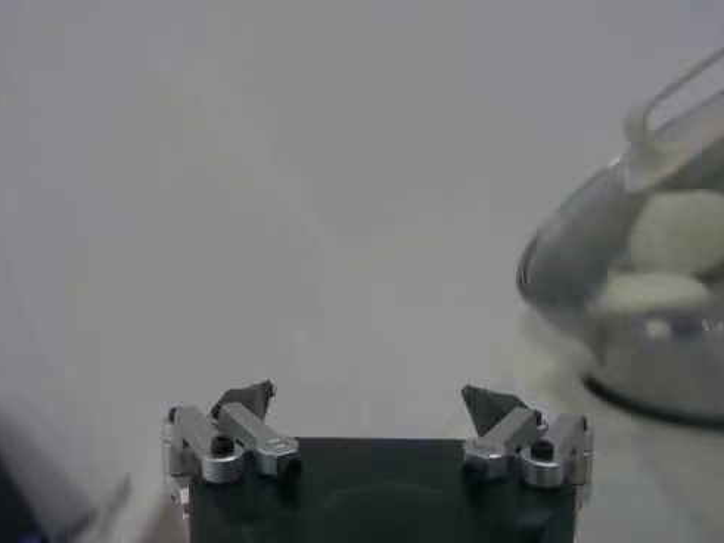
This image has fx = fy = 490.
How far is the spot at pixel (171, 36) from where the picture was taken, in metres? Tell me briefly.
The camera sees the spot at pixel (171, 36) at a depth of 0.540 metres.
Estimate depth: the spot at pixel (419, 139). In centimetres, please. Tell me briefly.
The camera is separated from the spot at pixel (419, 139) by 55.0 centimetres.
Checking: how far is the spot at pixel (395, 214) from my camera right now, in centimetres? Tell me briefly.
In this image, the depth of the spot at pixel (395, 214) is roughly 55.8 centimetres.
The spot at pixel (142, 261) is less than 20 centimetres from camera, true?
Nope.
